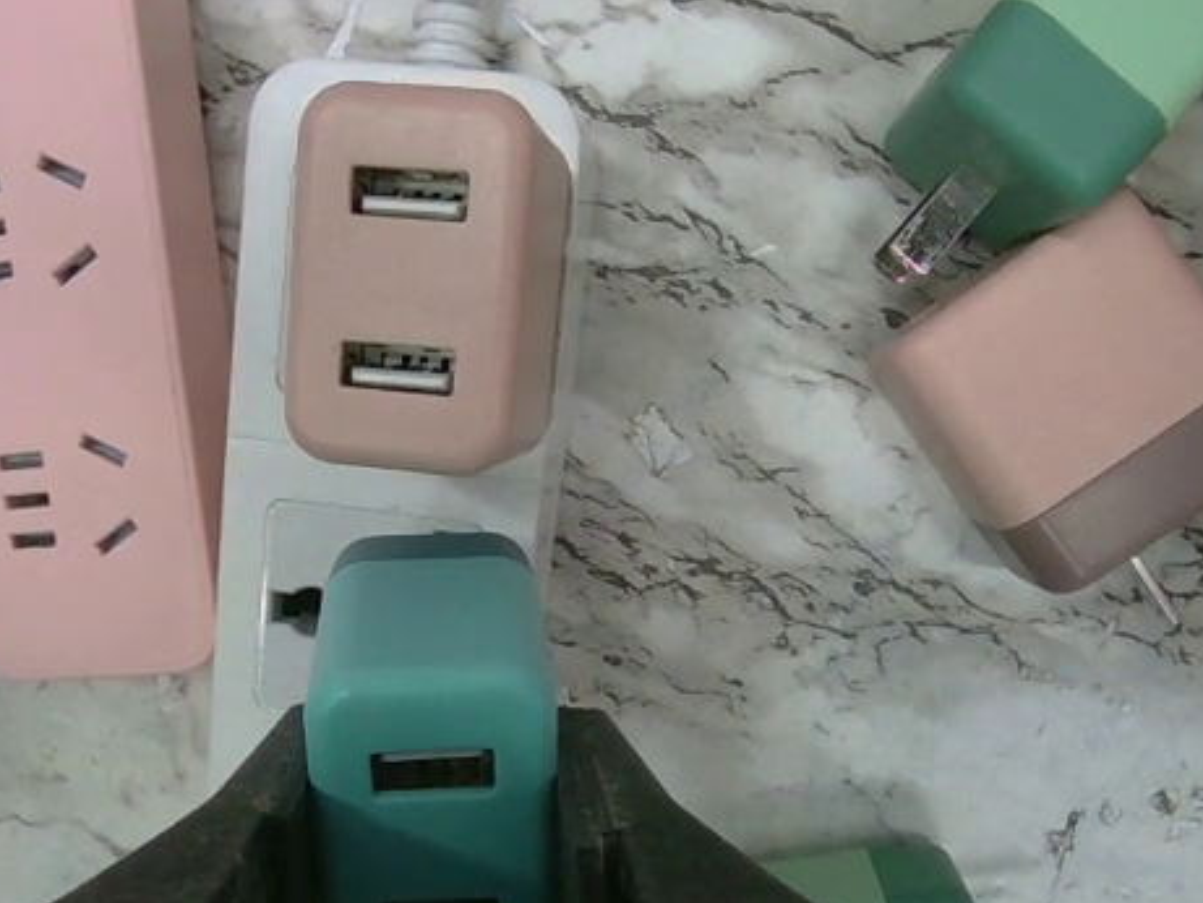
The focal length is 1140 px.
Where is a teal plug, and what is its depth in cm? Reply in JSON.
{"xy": [429, 711], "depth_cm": 11.4}
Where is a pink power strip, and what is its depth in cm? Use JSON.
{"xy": [30, 53], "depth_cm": 16.6}
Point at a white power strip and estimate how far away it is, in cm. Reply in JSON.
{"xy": [306, 505], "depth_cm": 17.1}
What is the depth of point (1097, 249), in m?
0.155
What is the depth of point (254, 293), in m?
0.166
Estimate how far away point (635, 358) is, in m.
0.191
